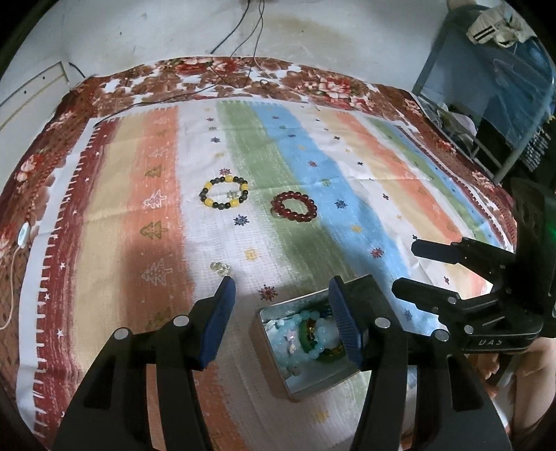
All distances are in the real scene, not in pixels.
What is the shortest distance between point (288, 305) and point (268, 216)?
16.8 centimetres

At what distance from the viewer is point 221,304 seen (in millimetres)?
98

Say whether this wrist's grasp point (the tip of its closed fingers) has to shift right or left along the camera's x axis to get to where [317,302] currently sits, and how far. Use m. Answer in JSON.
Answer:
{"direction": "right", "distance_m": 0.041}

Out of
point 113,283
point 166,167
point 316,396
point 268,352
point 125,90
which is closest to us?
point 268,352

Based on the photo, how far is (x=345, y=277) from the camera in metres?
0.300

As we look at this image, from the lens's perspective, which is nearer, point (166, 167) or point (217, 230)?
point (217, 230)

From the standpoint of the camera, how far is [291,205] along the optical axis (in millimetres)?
360

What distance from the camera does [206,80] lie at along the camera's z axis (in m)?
0.638

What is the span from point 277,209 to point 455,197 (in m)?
0.688

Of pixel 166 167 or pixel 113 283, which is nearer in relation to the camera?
pixel 113 283

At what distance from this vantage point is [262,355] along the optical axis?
0.206 metres

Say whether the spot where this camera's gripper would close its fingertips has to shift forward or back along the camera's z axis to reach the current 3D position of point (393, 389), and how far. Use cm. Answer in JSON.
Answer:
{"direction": "back", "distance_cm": 8.7}

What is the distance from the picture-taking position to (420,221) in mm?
427

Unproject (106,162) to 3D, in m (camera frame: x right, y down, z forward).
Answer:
(-0.373, -0.142, 0.324)

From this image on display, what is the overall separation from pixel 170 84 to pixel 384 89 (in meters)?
1.130

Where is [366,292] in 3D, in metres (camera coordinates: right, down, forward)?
(0.096, 0.073, 0.222)

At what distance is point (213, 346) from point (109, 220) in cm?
30.8

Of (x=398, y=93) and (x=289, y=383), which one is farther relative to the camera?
(x=398, y=93)

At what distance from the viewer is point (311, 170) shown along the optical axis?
0.435 meters

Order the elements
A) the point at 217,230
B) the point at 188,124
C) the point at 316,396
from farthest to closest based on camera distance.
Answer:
the point at 188,124, the point at 217,230, the point at 316,396

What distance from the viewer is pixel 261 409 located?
165 millimetres

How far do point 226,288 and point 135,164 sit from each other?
380 mm

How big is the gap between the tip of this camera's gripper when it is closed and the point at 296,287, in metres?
0.150

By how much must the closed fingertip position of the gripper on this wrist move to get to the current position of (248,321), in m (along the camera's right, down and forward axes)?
(-0.038, 0.073, 0.100)

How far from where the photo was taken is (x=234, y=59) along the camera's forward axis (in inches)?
29.21

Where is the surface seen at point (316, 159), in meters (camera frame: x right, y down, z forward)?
(0.080, -0.160, 0.466)

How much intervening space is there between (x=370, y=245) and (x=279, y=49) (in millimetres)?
1027
